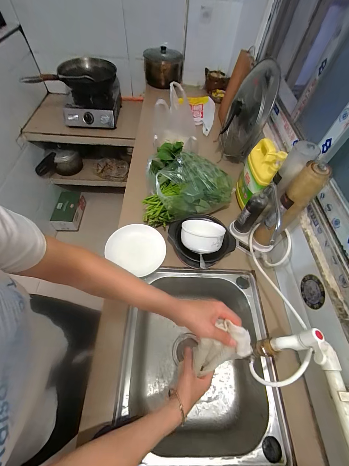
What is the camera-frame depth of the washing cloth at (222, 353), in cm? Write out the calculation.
Opposite edges: (192, 359), (249, 334)
Actual size across the view ≈ 12.0 cm
Size in pixels = sqrt((249 - 192)^2 + (359 - 334)^2) = 62 px
Focal length ≈ 200 px
Distance from the camera = focal length * actual size / size in pixels = 200 * 12.0 / 62 = 38.7 cm
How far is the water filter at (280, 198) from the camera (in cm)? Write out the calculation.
Opposite edges: (320, 151), (242, 245)
Actual size across the view ≈ 30.5 cm
Size in pixels = sqrt((320 - 242)^2 + (245 - 151)^2) = 122 px
Distance from the camera = focal length * actual size / size in pixels = 200 * 30.5 / 122 = 50.0 cm
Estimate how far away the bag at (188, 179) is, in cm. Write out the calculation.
Opposite edges: (143, 200), (230, 200)
Actual size across the view ≈ 28.7 cm
Size in pixels = 230 - 143 = 87 px
Distance from the camera = focal length * actual size / size in pixels = 200 * 28.7 / 87 = 66.0 cm
